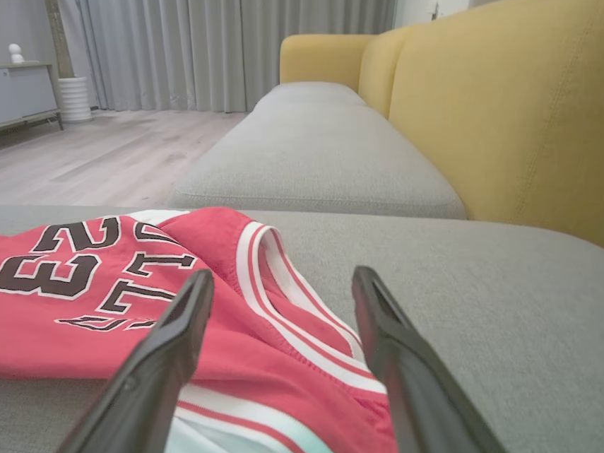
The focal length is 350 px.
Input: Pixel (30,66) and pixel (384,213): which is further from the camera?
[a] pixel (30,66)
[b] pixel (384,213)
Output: [a]
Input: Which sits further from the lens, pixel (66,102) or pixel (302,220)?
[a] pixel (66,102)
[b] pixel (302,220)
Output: [a]
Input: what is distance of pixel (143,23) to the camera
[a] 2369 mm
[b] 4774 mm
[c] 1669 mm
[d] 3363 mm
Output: [d]
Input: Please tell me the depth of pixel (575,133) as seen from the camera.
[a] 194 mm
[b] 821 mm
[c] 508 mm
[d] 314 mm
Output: [c]
